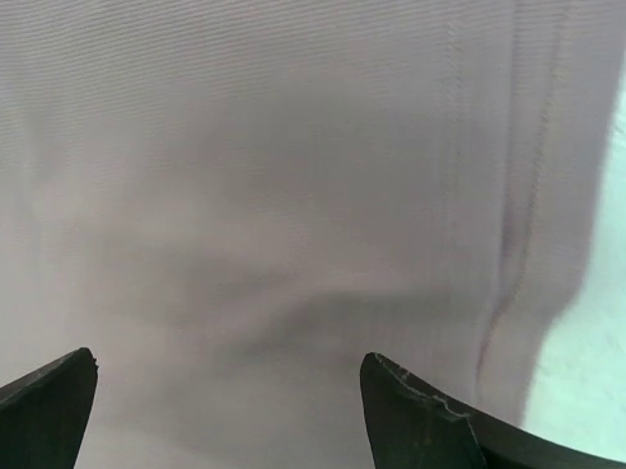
forward gap from fingertips along the gripper's axis to the cloth at x=237, y=195	3 inches.
